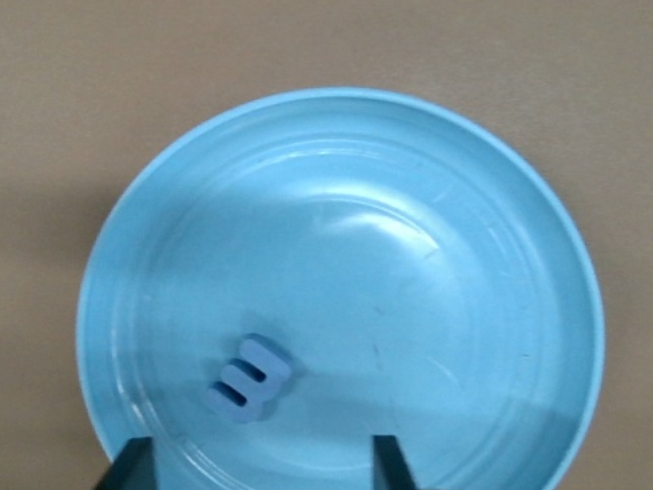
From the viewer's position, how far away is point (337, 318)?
0.207 meters

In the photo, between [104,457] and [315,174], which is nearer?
[315,174]

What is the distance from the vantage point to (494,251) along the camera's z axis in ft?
0.640

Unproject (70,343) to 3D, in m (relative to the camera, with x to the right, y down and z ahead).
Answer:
(-0.111, 0.043, 0.216)

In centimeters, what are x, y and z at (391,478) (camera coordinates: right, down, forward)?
(1.6, 5.8, 12.7)

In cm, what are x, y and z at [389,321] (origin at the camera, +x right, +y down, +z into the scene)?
(2.5, 3.0, 20.6)

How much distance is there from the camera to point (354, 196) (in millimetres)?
200

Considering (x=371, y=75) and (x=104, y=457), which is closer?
(x=371, y=75)

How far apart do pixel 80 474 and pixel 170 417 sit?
0.191ft

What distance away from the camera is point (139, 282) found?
0.656 feet

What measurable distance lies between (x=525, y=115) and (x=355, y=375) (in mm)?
120

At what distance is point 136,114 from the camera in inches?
8.01

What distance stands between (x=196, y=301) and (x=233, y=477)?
0.077 meters

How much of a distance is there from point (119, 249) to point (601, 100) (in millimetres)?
189

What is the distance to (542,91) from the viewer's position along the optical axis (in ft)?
0.655

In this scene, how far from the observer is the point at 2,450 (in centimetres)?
22.2

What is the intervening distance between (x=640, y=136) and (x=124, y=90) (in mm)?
198

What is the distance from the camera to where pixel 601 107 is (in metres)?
0.200

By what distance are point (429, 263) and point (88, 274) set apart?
0.427 ft

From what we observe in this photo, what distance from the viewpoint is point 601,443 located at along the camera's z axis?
216mm

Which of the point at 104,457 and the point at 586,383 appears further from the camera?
the point at 104,457
